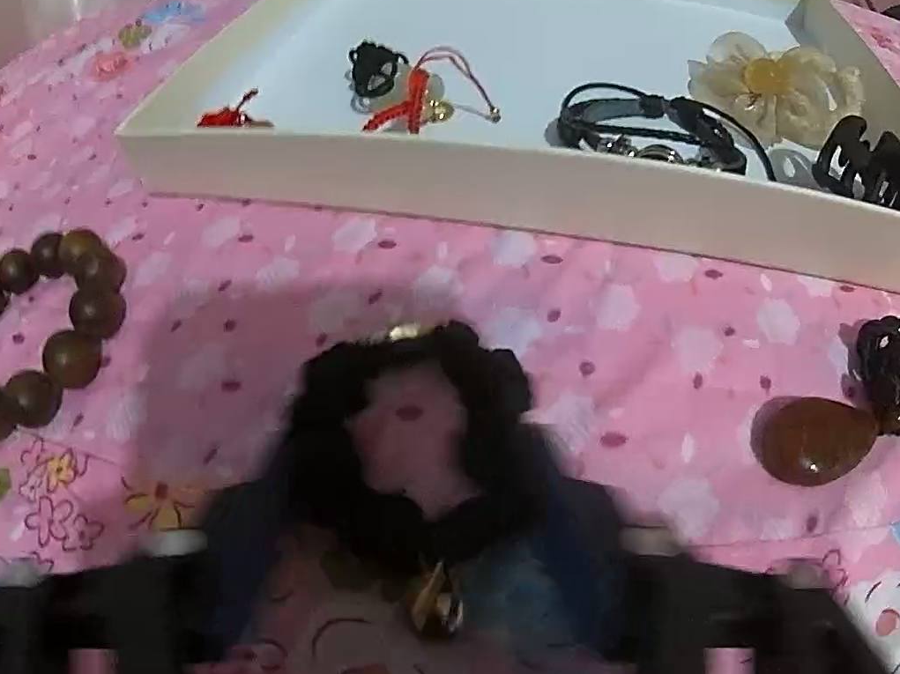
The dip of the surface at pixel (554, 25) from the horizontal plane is 3°.
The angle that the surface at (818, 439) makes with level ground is 3°.
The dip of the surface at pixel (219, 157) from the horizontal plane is 90°.
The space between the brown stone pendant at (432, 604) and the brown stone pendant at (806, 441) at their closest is 0.079 m.
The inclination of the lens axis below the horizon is 53°.
